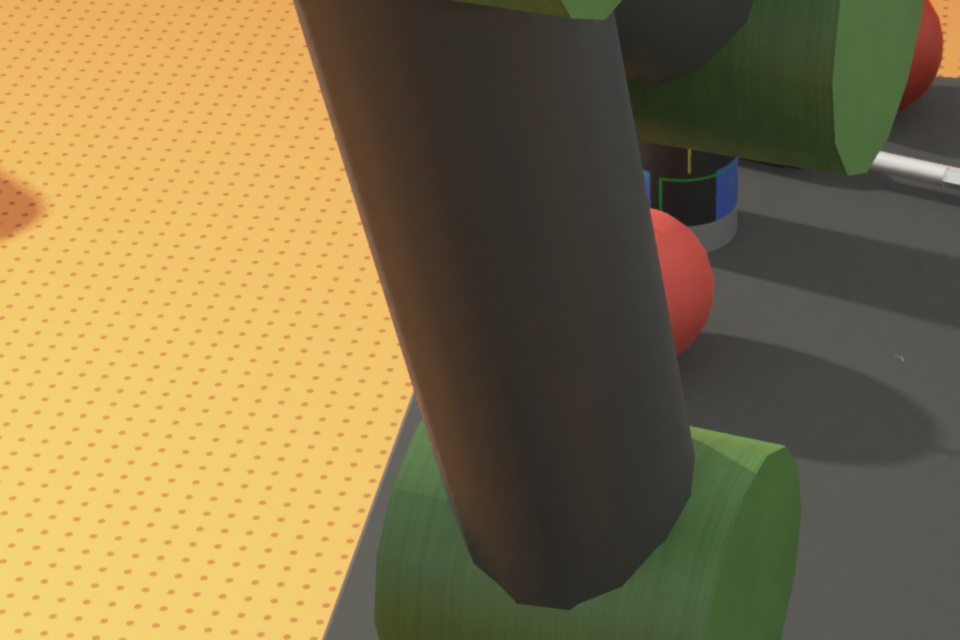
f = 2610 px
Query: depth from camera for pixel (725, 585)
Result: 74 cm
Query: Depth comparison between pixel (798, 606) and pixel (625, 84): which is farther?
Result: pixel (798, 606)
Query: Estimate depth: pixel (97, 184).
Result: 281 cm
Query: Tell me the distance from the viewpoint to pixel (712, 629).
Result: 74 cm
Query: Check: pixel (513, 214) nearer than 140 cm to camera?
Result: yes
Query: dist pixel (798, 606) to pixel (22, 56)?
Result: 228 cm
Query: i need the depth for pixel (22, 56)
Result: 309 cm
Query: How far apart are pixel (513, 214) and pixel (97, 184) in real space, point to point?
Result: 224 cm
